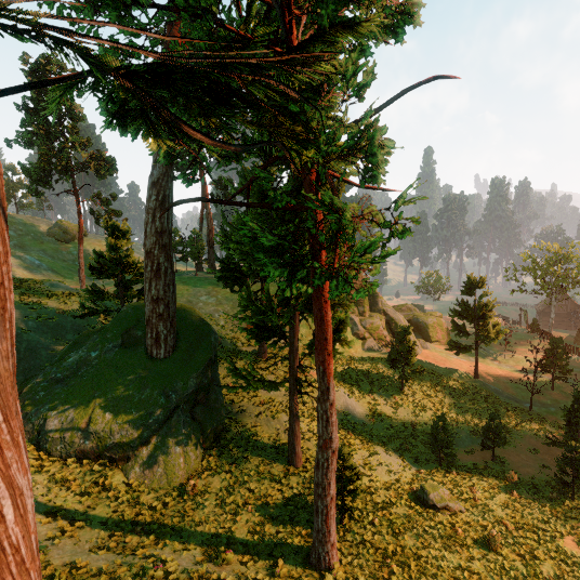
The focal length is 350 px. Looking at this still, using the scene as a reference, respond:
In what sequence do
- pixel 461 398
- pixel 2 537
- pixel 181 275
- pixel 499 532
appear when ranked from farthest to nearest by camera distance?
pixel 181 275 > pixel 461 398 > pixel 499 532 > pixel 2 537

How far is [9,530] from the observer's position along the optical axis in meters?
4.93

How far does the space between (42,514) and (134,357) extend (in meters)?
7.63

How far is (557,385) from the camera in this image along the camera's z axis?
124 ft

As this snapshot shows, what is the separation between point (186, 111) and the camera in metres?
10.9

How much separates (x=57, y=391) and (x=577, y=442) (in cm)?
3143

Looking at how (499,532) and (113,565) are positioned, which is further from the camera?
(499,532)

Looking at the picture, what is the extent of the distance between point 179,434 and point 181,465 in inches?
55.7

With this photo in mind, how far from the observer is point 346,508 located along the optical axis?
13.7 metres

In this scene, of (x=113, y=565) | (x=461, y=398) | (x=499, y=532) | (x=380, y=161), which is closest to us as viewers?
(x=380, y=161)

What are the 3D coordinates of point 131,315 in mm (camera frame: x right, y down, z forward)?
(-9231, 1597, 20986)

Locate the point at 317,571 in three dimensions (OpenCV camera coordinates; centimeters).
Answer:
(100, 1005, 1168)

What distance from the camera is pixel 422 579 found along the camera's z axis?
462 inches

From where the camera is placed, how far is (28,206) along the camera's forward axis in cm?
7438

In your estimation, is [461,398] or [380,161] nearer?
[380,161]

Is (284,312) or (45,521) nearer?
(45,521)

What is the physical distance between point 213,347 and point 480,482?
60.3ft

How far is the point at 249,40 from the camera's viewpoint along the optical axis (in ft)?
33.6

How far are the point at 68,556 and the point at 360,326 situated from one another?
36.0m

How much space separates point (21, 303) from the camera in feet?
79.9

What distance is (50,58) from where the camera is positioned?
36.0 m

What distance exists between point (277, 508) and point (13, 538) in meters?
12.2

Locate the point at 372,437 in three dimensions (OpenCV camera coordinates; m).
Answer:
(5.92, 10.54, 23.60)
